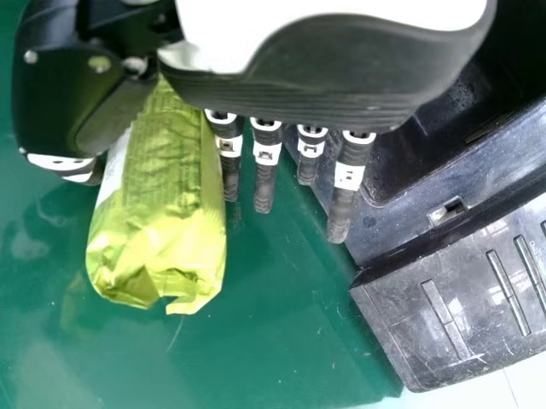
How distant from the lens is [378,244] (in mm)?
213

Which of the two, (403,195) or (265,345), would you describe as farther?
(403,195)

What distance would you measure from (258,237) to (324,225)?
6.7 centimetres

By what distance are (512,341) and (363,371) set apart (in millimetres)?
99

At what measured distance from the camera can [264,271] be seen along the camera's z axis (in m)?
0.17

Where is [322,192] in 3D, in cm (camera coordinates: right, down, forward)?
(2.8, 0.6, 22.9)

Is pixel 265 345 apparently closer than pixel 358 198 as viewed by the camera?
Yes

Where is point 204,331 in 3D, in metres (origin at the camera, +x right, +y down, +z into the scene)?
(-0.036, 0.066, 0.127)

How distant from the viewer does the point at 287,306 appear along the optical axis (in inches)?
6.67

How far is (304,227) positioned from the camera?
0.22m

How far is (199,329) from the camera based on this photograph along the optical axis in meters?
0.13

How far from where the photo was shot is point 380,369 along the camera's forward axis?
0.19 meters

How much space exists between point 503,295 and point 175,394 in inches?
6.83

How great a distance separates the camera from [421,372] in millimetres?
175

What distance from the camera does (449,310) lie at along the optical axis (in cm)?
16.2

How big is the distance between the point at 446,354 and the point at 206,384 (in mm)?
147

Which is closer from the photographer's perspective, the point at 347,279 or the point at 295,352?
the point at 295,352

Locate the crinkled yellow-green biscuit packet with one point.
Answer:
(159, 204)
